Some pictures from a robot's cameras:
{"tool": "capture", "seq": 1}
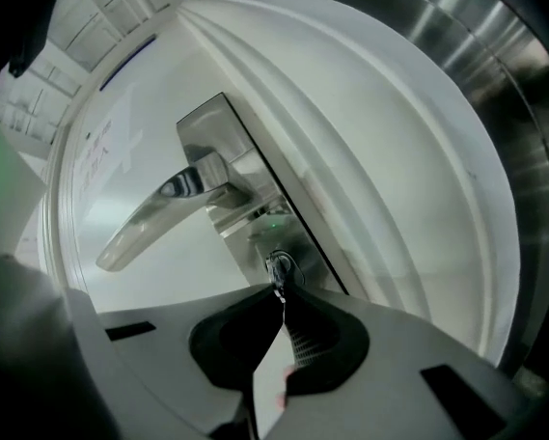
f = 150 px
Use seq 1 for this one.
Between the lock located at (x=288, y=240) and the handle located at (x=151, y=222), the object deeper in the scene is the lock.
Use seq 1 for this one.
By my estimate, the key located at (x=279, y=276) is 12.1 cm from the camera.
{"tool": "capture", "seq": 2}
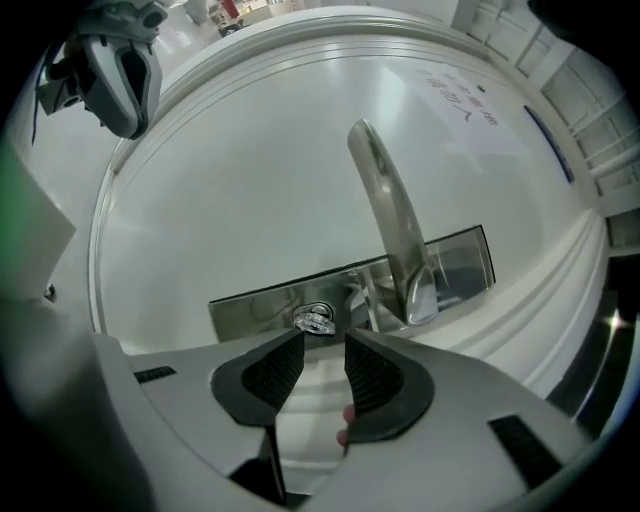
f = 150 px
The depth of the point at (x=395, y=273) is 8.0 cm.
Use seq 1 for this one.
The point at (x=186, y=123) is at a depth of 14.0 cm.
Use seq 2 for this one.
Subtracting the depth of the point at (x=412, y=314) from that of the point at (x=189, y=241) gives 9.9 cm.
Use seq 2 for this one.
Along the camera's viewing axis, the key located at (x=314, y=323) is 12.6 cm out.
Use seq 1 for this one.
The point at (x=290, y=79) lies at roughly 9.3 cm from the camera.
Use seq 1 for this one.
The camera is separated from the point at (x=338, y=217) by 9.5 cm.
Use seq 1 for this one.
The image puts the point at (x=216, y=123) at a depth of 13.1 cm.
